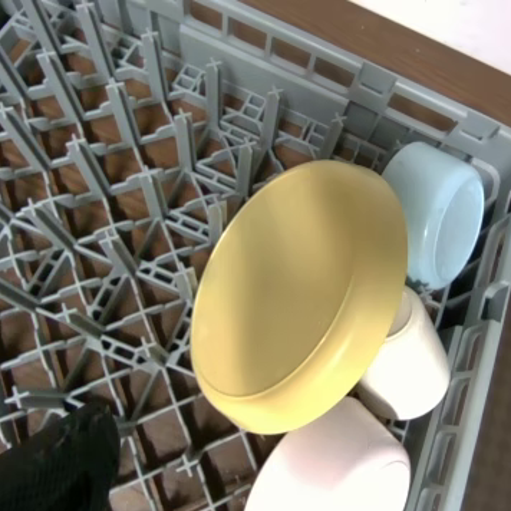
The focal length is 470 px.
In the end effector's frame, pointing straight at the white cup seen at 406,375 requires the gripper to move down.
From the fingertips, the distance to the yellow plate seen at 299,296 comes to 168 millimetres.
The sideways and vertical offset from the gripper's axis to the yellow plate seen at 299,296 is 7 millimetres to the left and 62 millimetres down.
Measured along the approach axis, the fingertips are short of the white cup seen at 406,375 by 177 millimetres.
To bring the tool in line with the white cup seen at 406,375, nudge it right.
